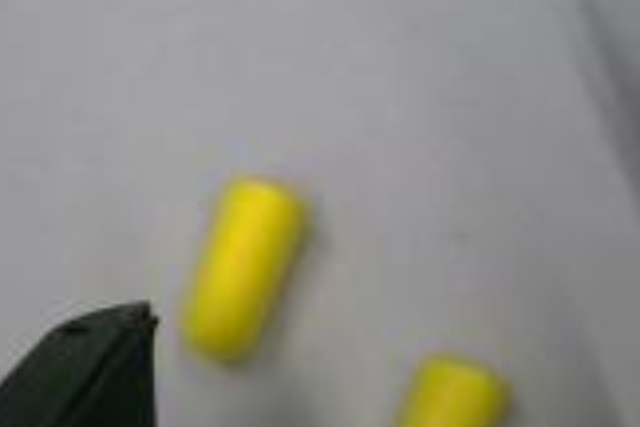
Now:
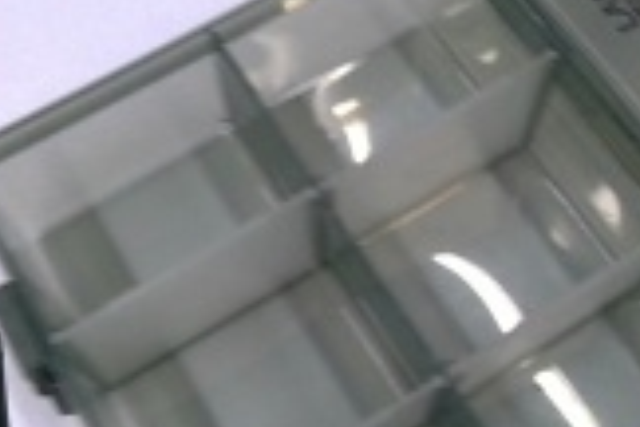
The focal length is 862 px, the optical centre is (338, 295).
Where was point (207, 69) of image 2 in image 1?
out of view
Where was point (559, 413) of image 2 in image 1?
out of view
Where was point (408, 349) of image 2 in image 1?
out of view
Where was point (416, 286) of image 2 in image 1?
out of view
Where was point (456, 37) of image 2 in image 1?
out of view
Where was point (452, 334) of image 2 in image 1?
out of view
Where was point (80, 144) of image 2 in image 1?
out of view
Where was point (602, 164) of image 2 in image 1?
out of view
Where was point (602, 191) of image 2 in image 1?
out of view
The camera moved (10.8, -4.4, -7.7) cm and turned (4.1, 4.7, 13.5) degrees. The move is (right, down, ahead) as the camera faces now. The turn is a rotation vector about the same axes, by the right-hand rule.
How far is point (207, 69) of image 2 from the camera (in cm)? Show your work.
Same point in image 1: out of view, so can't triangulate
Depth ≈ 20.7 cm
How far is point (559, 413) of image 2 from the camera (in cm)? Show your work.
Same point in image 1: out of view, so can't triangulate
Depth ≈ 20.6 cm
